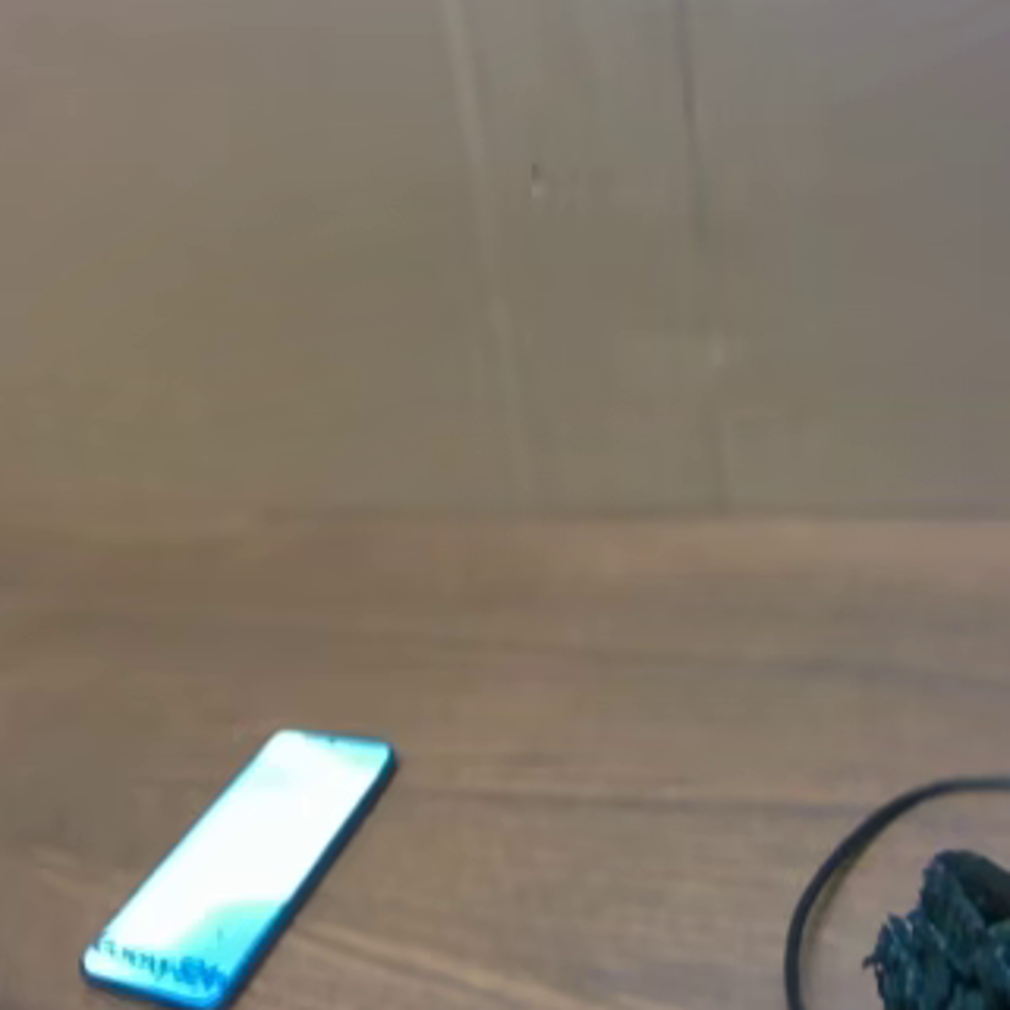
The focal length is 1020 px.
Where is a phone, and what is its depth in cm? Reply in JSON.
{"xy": [174, 951], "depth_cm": 41.5}
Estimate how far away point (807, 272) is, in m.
0.580
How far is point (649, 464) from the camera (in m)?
0.675
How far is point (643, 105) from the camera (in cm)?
58.1
